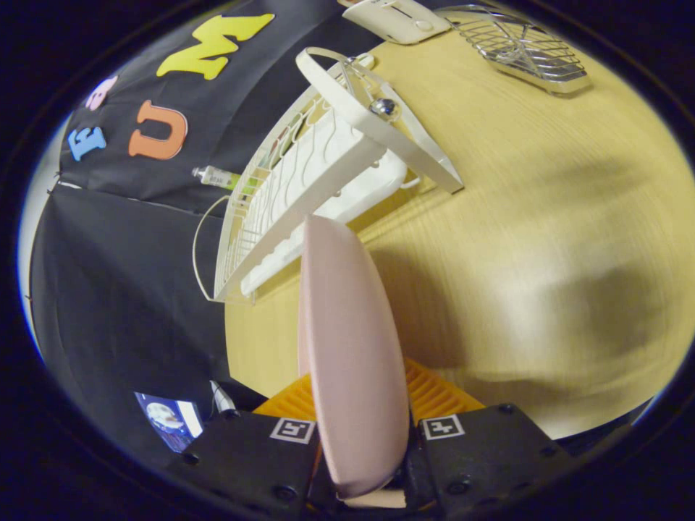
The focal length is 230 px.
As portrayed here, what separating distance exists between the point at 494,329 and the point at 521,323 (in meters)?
0.018

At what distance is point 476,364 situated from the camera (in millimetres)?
114

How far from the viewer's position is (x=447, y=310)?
0.140m

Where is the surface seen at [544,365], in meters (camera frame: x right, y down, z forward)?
(0.106, 0.066, 0.079)

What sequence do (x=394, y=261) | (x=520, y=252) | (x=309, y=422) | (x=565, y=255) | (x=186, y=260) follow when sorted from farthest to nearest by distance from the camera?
1. (x=186, y=260)
2. (x=394, y=261)
3. (x=520, y=252)
4. (x=565, y=255)
5. (x=309, y=422)

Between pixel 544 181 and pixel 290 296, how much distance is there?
1.078 feet

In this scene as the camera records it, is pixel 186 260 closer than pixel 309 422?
No

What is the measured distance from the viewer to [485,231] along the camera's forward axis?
0.130 m

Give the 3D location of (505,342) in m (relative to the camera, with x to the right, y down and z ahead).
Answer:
(0.090, 0.054, 0.103)

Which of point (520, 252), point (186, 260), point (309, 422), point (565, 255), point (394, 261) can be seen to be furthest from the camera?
point (186, 260)

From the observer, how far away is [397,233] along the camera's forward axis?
7.51 inches

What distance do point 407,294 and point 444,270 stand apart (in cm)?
3.7

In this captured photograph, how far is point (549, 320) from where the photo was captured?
86mm

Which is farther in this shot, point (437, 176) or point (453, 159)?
point (453, 159)

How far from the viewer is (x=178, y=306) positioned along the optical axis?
797mm

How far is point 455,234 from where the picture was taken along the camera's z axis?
0.483 feet

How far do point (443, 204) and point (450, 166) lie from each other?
0.036m

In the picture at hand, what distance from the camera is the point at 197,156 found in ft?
2.194

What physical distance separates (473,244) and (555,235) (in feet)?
0.187

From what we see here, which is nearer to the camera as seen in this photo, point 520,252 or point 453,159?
point 520,252

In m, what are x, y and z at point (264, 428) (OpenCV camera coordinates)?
(-0.032, 0.069, 0.058)

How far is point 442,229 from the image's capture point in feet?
0.514
